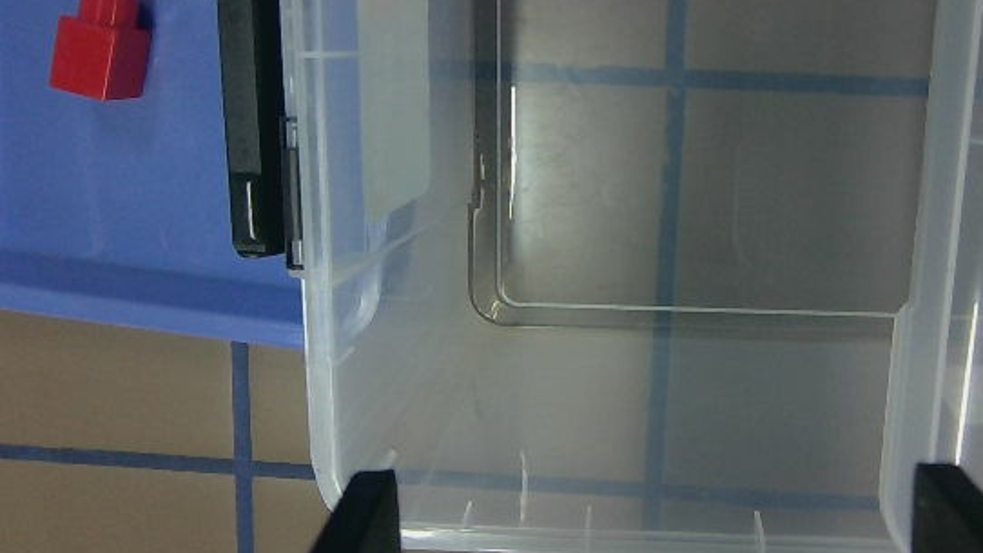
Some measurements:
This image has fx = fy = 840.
Tell me the sideways offset of the red block near <102, 48> relative to the end effector. Use a full sentence. Answer: Centering the tool tip on the red block near <102, 48> calls for a sideways translation of 260 millimetres to the left.
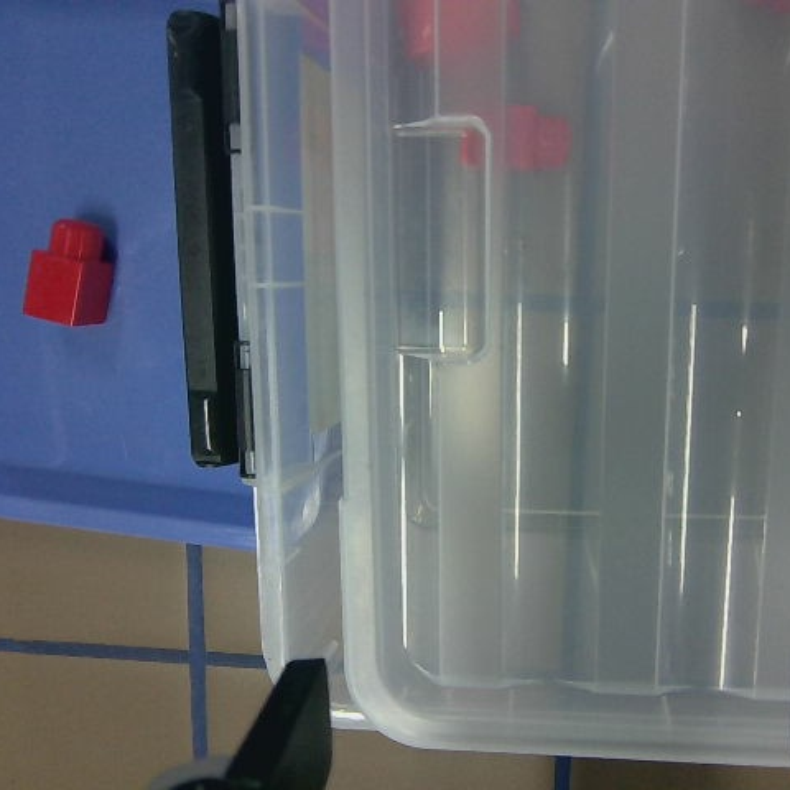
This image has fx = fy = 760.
Tell me the sideways offset of the red block near <71, 278> relative to the end effector. Use a full sentence. Answer: Centering the tool tip on the red block near <71, 278> calls for a sideways translation of 253 millimetres to the left.
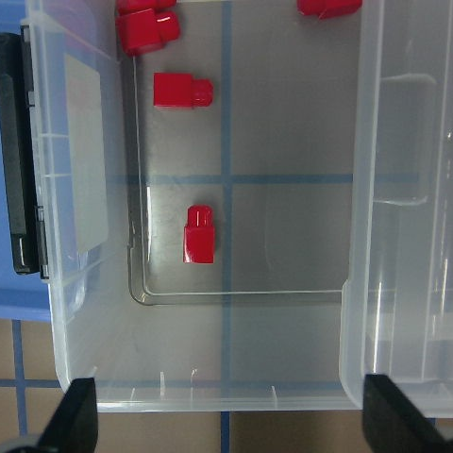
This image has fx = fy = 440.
Tell me the sideways offset of the red block near <200, 233> relative to the end effector. Use a full sentence. Answer: Centering the tool tip on the red block near <200, 233> calls for a sideways translation of 7 millimetres to the left.
